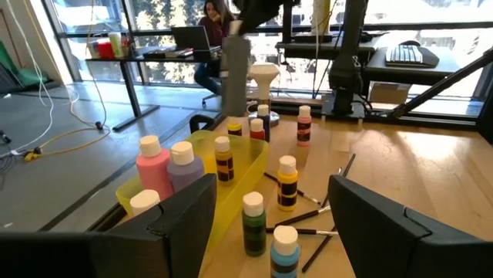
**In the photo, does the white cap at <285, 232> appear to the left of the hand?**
No.

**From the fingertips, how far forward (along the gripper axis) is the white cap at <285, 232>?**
About 133 mm.

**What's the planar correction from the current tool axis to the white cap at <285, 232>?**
31 mm right, 136 mm down.

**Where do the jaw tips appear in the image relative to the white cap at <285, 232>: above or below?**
Above.

